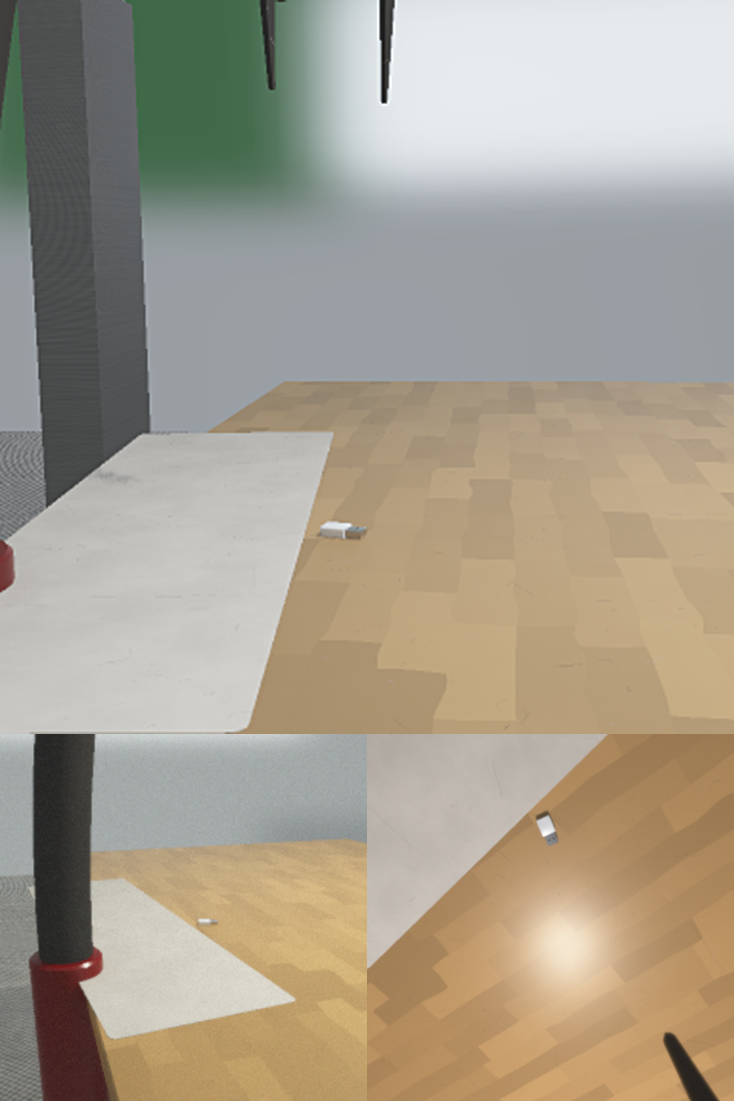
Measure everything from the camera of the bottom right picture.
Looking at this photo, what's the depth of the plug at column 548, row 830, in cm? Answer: 36.4 cm.
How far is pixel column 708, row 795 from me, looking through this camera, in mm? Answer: 363 mm.
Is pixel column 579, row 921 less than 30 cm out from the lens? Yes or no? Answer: No.
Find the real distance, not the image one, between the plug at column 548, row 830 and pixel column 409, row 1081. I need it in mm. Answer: 419 mm.
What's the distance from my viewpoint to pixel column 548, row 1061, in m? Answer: 0.495 m.
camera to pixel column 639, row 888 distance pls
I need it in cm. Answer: 40.0 cm.
